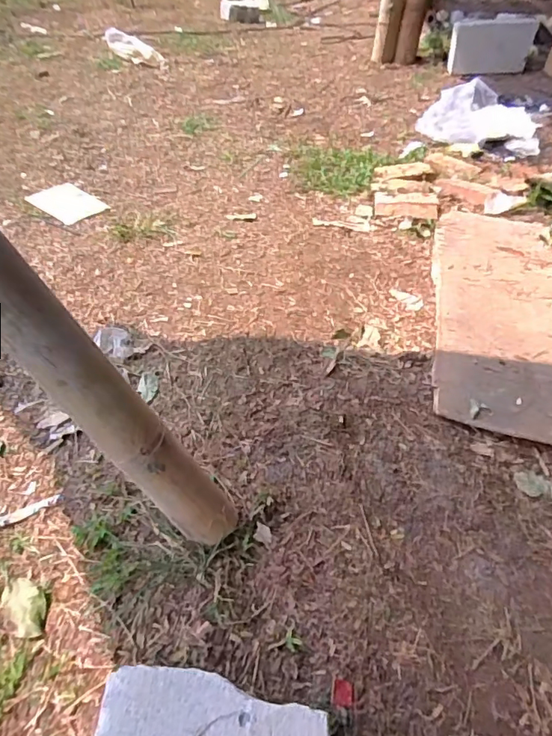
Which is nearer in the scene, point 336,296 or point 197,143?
point 336,296

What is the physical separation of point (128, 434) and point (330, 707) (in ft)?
1.14

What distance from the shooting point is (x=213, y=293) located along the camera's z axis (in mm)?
1006

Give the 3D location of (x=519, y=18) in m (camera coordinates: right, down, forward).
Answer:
(1.034, -1.485, 2.120)

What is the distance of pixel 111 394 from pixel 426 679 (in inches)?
17.61

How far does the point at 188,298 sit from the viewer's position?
3.289 feet

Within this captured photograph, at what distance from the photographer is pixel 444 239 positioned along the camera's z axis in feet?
3.88

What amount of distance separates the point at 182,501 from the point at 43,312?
0.25 m

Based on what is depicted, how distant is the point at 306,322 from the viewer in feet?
3.08

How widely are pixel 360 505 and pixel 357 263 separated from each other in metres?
0.61

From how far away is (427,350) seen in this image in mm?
908

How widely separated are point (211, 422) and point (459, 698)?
1.506ft

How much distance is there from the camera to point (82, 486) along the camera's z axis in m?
0.69

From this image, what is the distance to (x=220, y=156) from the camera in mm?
1620

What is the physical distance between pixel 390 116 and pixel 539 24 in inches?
35.95

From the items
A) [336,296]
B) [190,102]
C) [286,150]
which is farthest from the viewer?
[190,102]

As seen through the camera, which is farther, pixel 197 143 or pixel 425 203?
pixel 197 143

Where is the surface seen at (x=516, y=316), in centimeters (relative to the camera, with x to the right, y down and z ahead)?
(47.3, -10.2, 98.2)

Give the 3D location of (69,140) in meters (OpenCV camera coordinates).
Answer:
(-0.698, -0.771, 1.690)

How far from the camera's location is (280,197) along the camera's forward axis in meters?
1.38

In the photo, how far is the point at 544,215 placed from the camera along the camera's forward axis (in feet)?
4.20

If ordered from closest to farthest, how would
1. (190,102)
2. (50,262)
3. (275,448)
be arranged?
(275,448), (50,262), (190,102)

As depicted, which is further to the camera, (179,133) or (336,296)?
(179,133)
